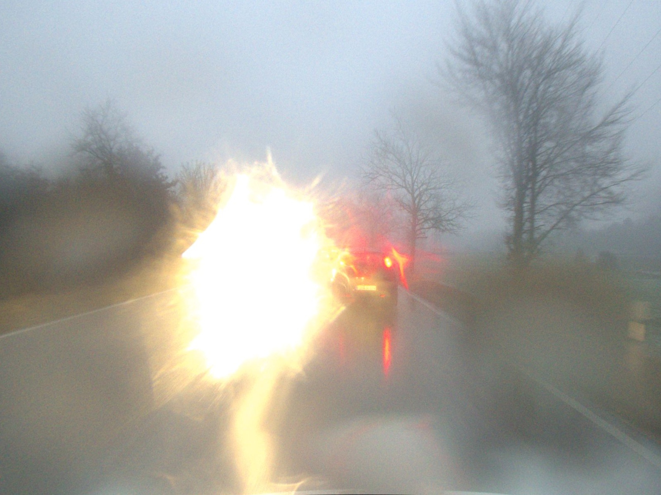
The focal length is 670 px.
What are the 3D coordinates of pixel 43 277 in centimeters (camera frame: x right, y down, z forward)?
(-942, 93, 2232)

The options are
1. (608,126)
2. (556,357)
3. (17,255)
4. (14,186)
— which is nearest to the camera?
(556,357)

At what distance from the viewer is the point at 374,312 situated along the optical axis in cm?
1578

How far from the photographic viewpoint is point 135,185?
39770mm

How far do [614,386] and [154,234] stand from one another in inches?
1294

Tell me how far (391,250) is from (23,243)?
12265mm

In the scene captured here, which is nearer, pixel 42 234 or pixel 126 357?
pixel 126 357

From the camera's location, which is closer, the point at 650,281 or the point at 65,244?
the point at 650,281

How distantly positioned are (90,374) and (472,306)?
10.8 meters

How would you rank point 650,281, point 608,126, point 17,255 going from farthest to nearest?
point 608,126, point 17,255, point 650,281

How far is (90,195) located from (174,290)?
1227cm

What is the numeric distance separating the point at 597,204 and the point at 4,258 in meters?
18.9

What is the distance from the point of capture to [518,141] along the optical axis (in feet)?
72.4

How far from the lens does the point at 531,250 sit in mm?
24675

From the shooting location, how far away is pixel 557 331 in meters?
12.1

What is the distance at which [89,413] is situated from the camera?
6105mm

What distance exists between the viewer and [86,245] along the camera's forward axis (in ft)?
87.8

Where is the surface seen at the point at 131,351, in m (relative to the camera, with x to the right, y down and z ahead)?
(-2.77, 1.38, 9.44)

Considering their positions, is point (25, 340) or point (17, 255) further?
point (17, 255)

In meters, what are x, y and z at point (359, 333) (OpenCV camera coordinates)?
(0.69, 1.94, 15.84)

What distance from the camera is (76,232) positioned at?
2624 cm

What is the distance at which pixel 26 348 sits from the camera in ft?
32.5

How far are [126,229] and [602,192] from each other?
20.6m
